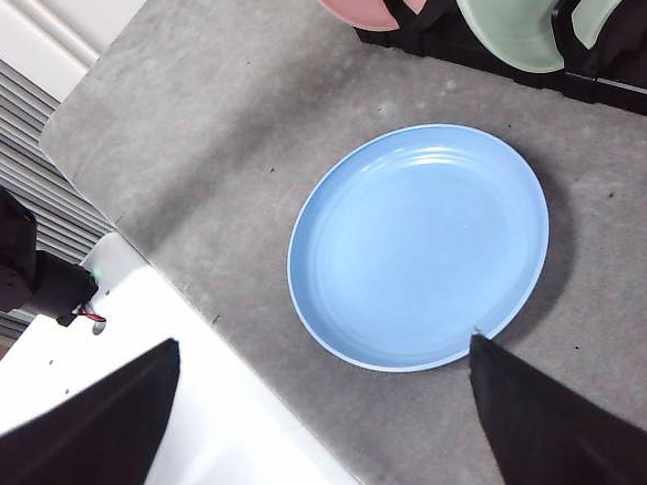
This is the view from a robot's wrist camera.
### Depth check: which is nearer the camera, the surface at [229, 222] or the surface at [640, 389]?
The surface at [640, 389]

### Order the surface at [321, 475] and the surface at [127, 322] by distance to the camera: which is closest?
The surface at [321, 475]

### Not the pixel distance, the real one: how far is the surface at [321, 475] from the surface at [229, 222]?
0.253 meters

### Determine whether the surface at [591, 6] is positioned at a distance of less than 0.7 meters from the camera.
Yes

### In terms of distance to the camera, which is greater: the surface at [232, 374] or the surface at [131, 120]?
The surface at [131, 120]

### I'm wondering how far the surface at [127, 322] is from the surface at [640, 389].
0.435 meters

